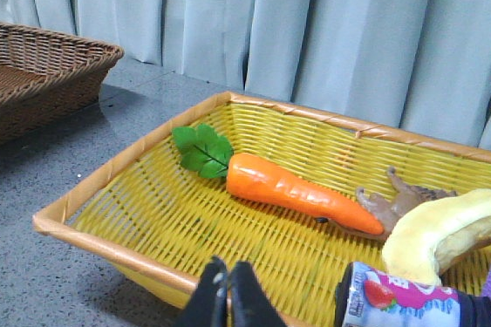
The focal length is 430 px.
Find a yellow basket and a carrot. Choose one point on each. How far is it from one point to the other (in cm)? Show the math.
Yellow basket: pixel (143, 213), depth: about 32.8 cm
Carrot: pixel (255, 180), depth: about 37.1 cm
Difference in the image plane: about 9.3 cm
Depth difference = 37.1 - 32.8 = 4.3 cm
Distance = sqrt(difference in the image plane^2 + depth difference^2) = sqrt(9.3^2 + 4.3^2) = 10.2 cm
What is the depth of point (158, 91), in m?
0.631
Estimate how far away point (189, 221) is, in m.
0.357
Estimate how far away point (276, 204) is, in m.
0.372
